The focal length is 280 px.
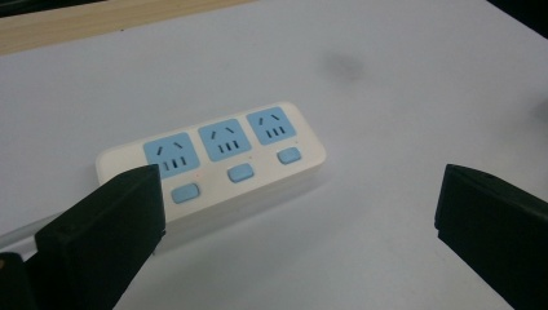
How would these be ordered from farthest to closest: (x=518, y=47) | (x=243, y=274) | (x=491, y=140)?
1. (x=518, y=47)
2. (x=491, y=140)
3. (x=243, y=274)

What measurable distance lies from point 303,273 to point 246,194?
73 millimetres

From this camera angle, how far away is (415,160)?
11.20 inches

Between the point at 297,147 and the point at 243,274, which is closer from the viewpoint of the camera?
the point at 243,274

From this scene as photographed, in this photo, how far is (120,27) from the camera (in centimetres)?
33.7

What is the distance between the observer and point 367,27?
1.297 feet

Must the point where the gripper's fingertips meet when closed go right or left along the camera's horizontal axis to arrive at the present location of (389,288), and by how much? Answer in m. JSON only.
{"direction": "right", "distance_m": 0.079}

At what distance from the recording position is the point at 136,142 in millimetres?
209

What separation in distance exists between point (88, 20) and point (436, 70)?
0.445m

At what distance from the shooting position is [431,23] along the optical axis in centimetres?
42.9

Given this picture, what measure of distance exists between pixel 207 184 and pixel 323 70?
0.684 feet

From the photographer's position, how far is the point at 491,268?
71mm

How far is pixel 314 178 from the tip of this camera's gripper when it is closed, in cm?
14.4

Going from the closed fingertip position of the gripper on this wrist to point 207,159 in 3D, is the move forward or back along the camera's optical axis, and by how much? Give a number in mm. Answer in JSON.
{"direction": "forward", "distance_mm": 98}

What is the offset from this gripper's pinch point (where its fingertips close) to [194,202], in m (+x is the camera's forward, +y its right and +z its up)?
(0.080, -0.064, -0.025)

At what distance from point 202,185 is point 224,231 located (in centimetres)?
4.3

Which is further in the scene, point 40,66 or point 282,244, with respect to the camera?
point 40,66

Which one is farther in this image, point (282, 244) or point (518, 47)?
point (518, 47)

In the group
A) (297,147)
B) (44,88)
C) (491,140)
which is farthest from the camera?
(491,140)

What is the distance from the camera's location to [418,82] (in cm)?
35.1

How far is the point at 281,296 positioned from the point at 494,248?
6.23 inches

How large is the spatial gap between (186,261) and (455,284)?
212mm

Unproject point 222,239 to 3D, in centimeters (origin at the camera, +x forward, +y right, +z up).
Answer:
(21.3, -3.9, -6.4)

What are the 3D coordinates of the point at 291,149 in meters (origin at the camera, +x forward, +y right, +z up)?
(0.228, 0.014, 0.005)

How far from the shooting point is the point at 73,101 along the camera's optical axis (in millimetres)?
255

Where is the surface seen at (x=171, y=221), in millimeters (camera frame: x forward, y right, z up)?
(184, -68, -44)

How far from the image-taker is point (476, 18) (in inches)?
18.17
